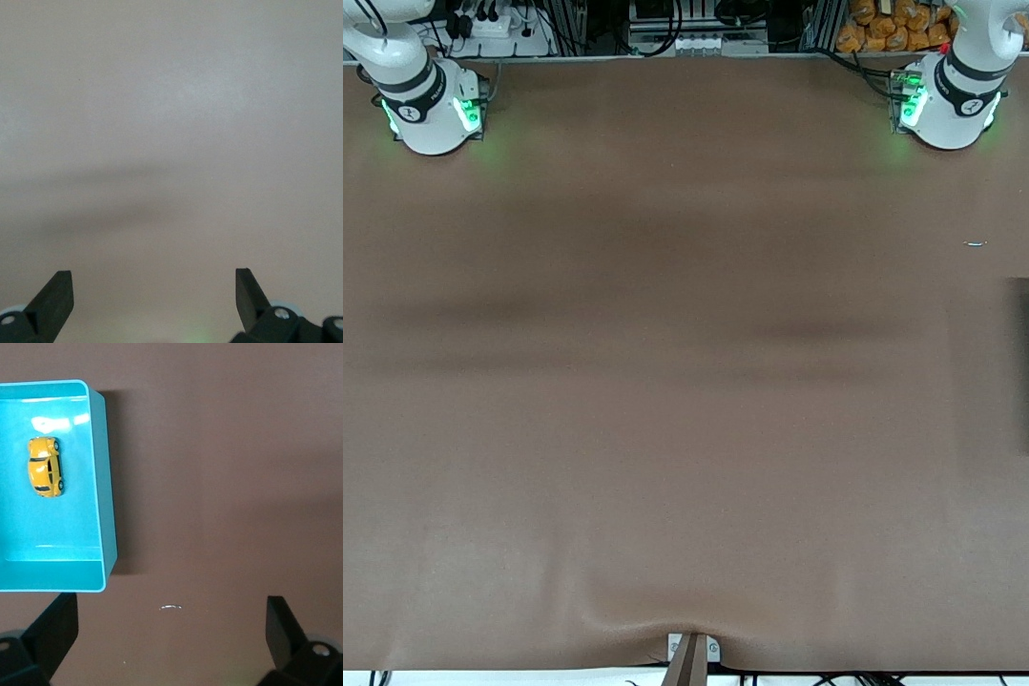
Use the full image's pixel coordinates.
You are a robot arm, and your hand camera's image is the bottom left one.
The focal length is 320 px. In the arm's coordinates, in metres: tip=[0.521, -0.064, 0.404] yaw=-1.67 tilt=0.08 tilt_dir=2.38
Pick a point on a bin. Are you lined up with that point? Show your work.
Bin: at (104, 489)
Going straight down, the gripper lands at: (199, 491)
Offset right in the image ~ -0.154 m
Offset up in the image ~ 0.012 m
Image right, in the arm's axes = (cos(yaw), sin(yaw)) = (cos(-1.67), sin(-1.67)) = (-0.099, -0.995)
Image up, in the arm's axes = (-sin(yaw), cos(yaw)) = (0.995, -0.099)
Move = offset right * image right + offset up * image up = -0.154 * (-0.099, -0.995) + 0.012 * (0.995, -0.099) = (0.027, 0.152) m
New position = tip + move = (0.521, -0.064) + (0.027, 0.152) = (0.548, 0.088) m
Length of the move = sqrt(0.027**2 + 0.152**2) = 0.154 m
Lined up (within 0.02 m)? 0.154 >= 0.02, so no
